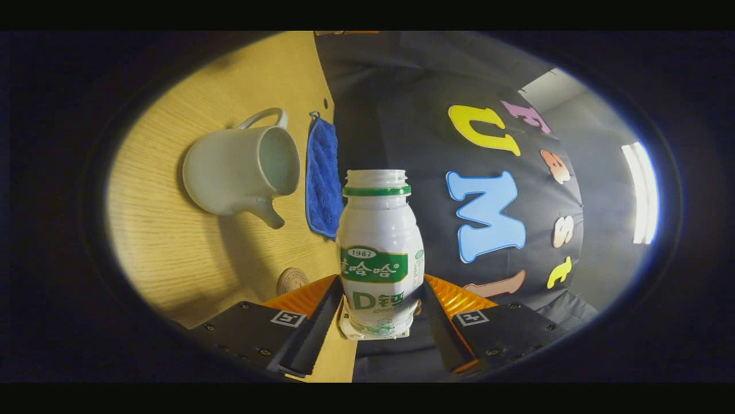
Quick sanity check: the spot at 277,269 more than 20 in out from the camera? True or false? false
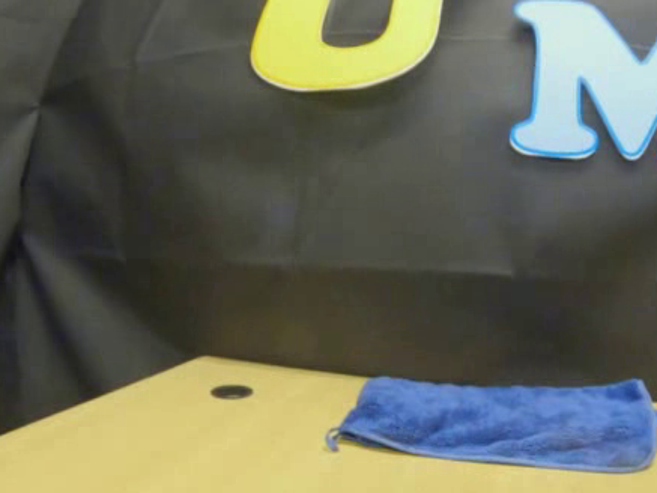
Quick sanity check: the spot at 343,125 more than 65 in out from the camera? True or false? false
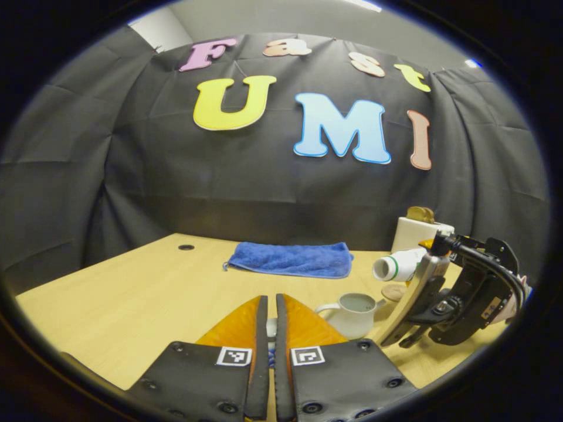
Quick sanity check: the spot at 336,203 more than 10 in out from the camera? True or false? true
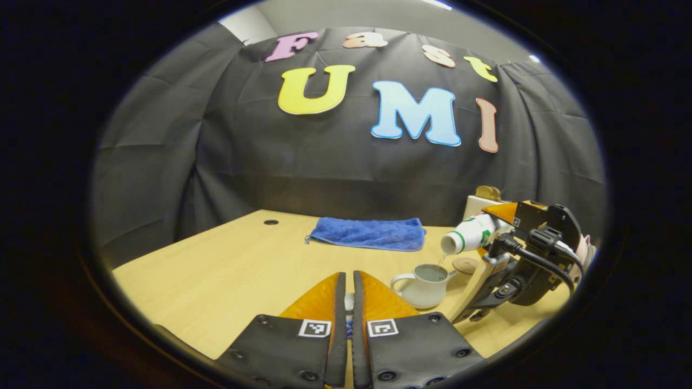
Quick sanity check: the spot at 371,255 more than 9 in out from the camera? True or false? true
